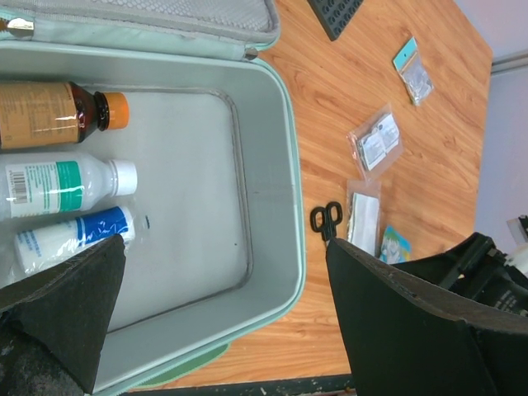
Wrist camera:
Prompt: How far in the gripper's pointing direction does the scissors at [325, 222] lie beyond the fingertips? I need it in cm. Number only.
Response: 19.5

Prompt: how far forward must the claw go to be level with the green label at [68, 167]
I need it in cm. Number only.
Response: 9.0

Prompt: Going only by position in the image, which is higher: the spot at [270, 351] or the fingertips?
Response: the fingertips

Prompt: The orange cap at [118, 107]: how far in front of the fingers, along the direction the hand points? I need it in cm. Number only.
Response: 14.4

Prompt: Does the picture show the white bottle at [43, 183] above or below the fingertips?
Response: above

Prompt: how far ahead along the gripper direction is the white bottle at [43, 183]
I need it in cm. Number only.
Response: 7.4

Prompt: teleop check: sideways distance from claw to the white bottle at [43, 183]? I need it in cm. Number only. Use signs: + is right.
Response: -12.0

